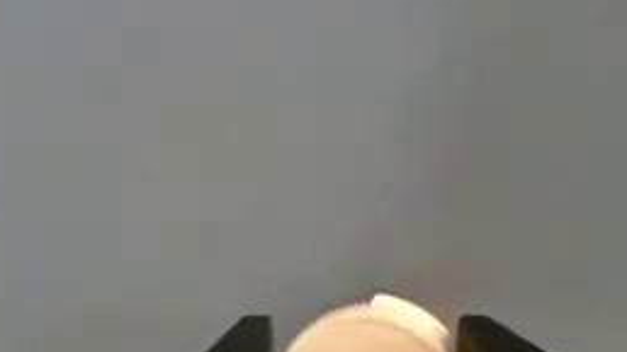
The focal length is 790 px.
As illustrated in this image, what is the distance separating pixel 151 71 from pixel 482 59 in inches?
2.72

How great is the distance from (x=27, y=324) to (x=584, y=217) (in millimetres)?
118

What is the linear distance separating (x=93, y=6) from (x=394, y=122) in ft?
0.226

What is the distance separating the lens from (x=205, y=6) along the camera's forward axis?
17.0cm

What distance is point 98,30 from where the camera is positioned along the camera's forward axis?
6.71 inches

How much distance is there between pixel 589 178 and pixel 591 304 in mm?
26

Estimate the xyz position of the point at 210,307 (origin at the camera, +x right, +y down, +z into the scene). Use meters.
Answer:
(-0.021, 0.027, 0.163)

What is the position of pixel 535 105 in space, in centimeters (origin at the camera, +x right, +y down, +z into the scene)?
(4.6, -1.4, 16.3)

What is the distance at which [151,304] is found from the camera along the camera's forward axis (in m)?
0.164

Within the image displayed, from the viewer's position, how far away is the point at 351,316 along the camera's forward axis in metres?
0.098

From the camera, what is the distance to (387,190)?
163mm

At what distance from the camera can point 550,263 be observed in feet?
0.523

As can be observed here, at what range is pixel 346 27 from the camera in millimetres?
167

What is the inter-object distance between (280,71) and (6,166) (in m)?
0.062

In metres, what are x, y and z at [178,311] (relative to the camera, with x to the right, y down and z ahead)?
(-0.028, 0.028, 0.163)

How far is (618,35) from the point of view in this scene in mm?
163

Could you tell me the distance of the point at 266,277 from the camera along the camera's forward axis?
0.534 feet

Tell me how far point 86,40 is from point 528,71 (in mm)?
93
